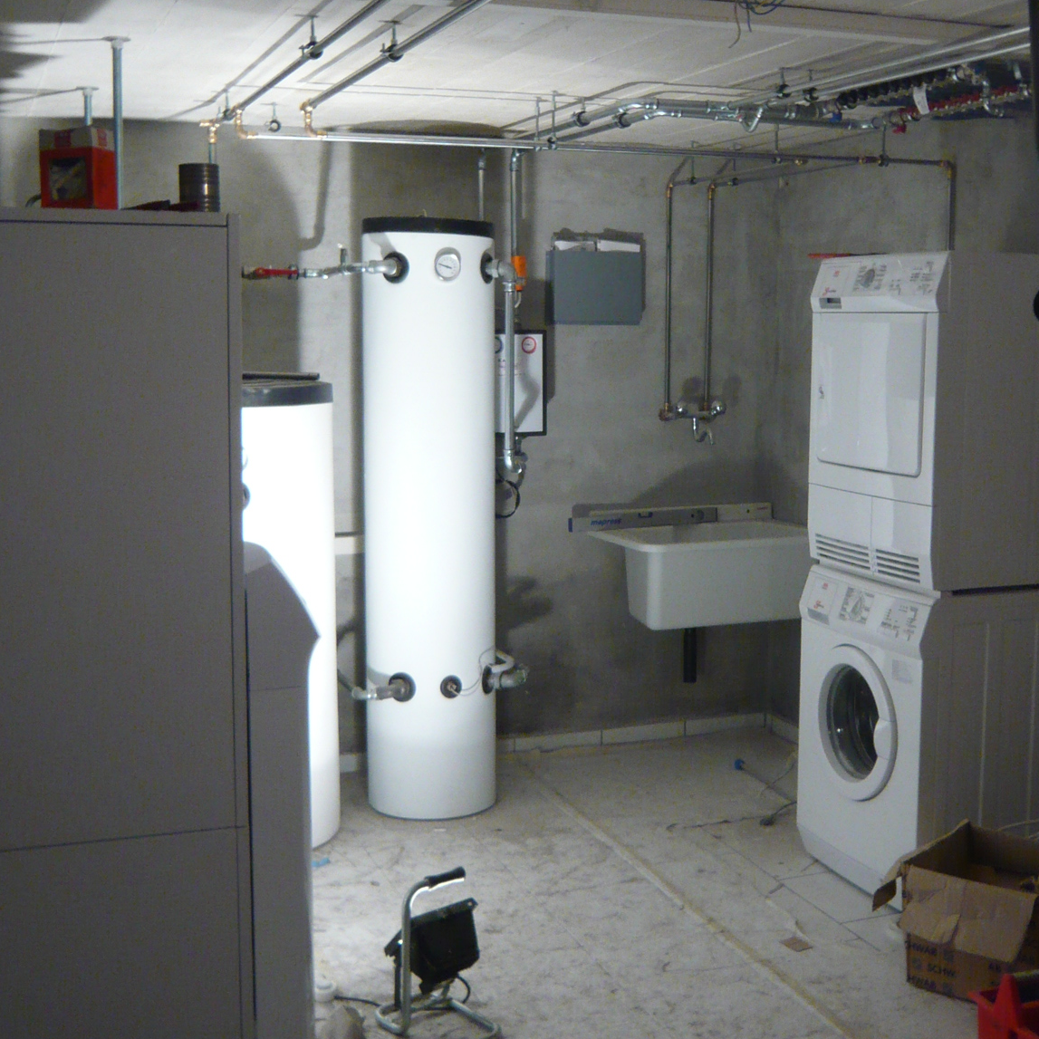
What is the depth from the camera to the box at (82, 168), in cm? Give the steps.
Edge pixels: (80, 126), (80, 208)
Actual size across the line of sight ≈ 14.6 cm
Size in the image = 208 − 126 = 82 px
Focal length ≈ 1500 px
Depth = focal length × actual size ÷ size in the image = 1500 × 14.6 ÷ 82 = 267.1 cm
